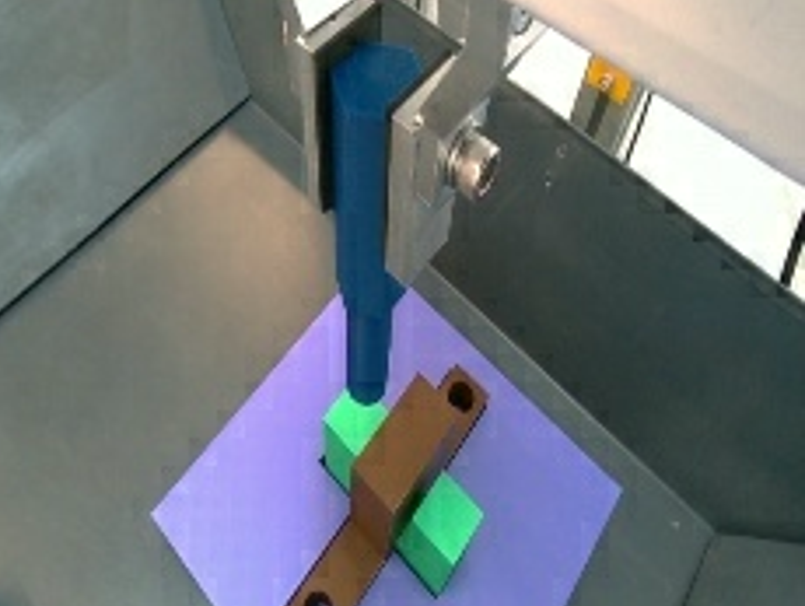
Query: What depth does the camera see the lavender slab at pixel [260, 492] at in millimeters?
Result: 373 mm
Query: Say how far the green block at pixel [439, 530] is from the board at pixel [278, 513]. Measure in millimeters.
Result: 115 mm
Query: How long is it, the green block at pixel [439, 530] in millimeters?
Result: 56 mm
